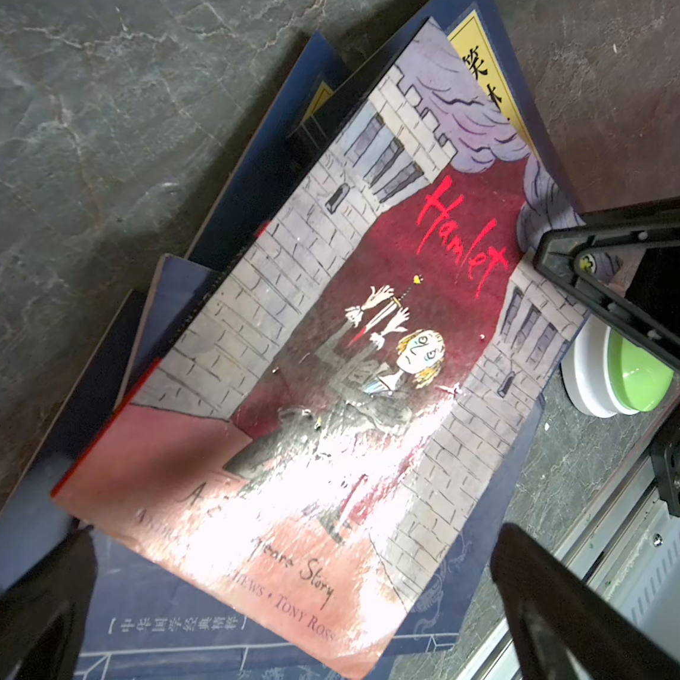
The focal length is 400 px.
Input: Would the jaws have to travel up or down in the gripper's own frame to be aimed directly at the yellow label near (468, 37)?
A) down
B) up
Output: B
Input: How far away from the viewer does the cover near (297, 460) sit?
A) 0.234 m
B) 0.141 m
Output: B
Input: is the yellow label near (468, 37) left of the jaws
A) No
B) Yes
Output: A
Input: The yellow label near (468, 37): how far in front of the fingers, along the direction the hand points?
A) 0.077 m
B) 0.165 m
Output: B
